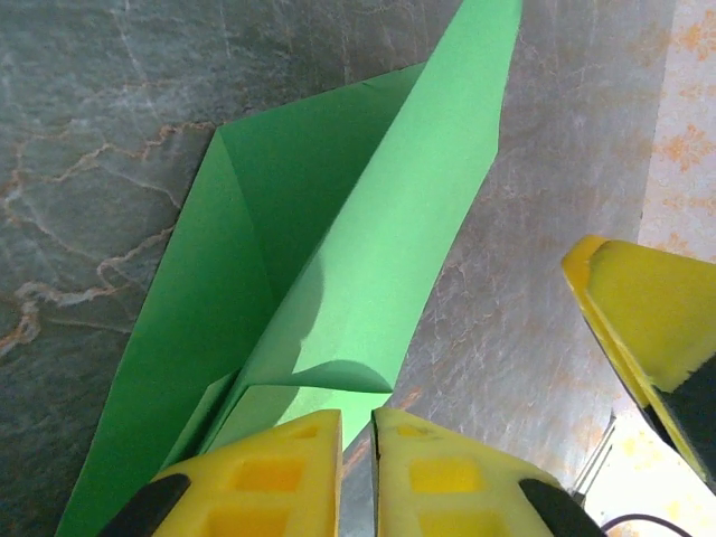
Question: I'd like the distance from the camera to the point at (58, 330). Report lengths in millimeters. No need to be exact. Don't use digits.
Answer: Seventy-four millimetres

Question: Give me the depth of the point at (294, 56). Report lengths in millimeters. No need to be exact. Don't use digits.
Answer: One hundred four millimetres

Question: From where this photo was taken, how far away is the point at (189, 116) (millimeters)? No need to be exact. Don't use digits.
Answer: Eighty-six millimetres

